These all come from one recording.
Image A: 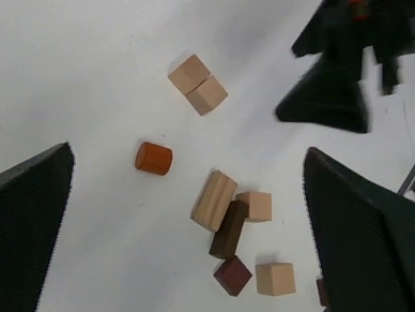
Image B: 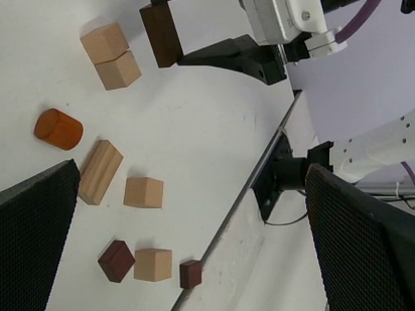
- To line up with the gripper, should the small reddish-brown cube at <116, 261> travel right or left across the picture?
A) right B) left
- A
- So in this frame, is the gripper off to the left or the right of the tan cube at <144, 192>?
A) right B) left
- A
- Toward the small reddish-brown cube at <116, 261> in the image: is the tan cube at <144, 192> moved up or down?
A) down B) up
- A
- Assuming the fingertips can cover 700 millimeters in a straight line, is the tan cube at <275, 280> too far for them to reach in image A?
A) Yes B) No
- B
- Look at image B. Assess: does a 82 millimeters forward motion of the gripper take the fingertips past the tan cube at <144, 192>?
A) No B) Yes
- A
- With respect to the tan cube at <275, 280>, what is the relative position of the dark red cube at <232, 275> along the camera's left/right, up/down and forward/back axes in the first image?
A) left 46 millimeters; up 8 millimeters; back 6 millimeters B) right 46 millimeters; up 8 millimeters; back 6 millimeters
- A
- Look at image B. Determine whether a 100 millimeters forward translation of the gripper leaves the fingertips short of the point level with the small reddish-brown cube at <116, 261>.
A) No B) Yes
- A
